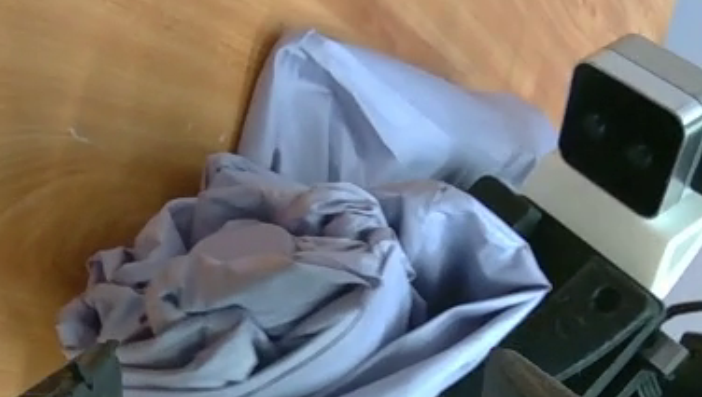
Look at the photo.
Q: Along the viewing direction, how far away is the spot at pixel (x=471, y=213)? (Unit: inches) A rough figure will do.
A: Roughly 8 in
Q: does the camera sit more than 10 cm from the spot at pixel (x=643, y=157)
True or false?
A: True
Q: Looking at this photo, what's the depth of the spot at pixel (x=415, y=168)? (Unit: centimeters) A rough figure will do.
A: Roughly 26 cm
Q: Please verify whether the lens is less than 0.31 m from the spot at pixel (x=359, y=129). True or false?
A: True
